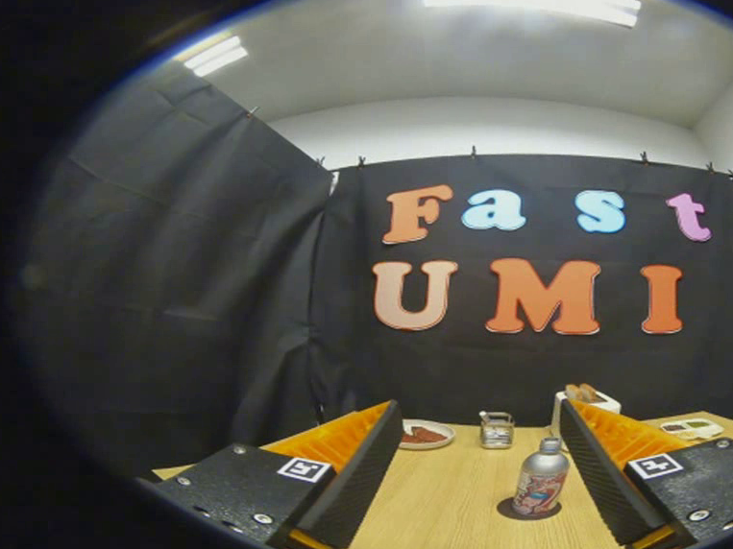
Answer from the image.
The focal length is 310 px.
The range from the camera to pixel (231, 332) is 92.9cm.
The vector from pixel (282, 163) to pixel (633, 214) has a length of 129.6cm.
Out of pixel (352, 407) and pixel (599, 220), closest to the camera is pixel (599, 220).
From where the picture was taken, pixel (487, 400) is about 88.5cm away.
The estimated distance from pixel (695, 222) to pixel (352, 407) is 155.2cm.
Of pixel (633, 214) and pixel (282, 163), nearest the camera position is pixel (633, 214).
